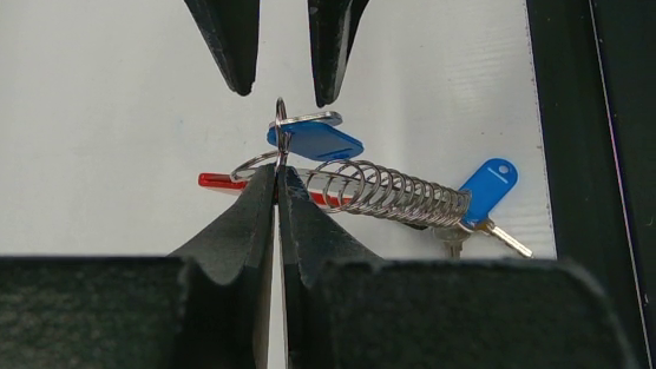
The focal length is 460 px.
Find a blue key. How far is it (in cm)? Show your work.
Position in the image: (494, 179)
Edges: (469, 179), (497, 202)
Apparent size = √((497 − 469)² + (202 − 179)²) = 36 px
True size ≈ 2.1 cm
Depth = focal length × true size / apparent size = 460 × 2.1 / 36 = 26.8 cm
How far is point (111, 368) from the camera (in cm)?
3.0
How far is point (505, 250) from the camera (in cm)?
28.3
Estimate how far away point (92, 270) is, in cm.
3.4
